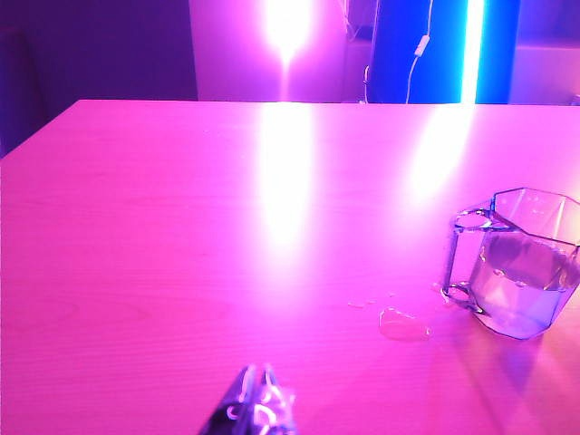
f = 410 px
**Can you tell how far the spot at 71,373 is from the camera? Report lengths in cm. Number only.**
29.6

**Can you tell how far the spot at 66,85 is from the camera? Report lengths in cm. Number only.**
178.2

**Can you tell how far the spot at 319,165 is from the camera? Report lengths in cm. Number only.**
60.8

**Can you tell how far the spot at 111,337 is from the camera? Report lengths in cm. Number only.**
32.6

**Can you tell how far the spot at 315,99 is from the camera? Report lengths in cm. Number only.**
144.2

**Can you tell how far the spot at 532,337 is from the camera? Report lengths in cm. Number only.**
33.5

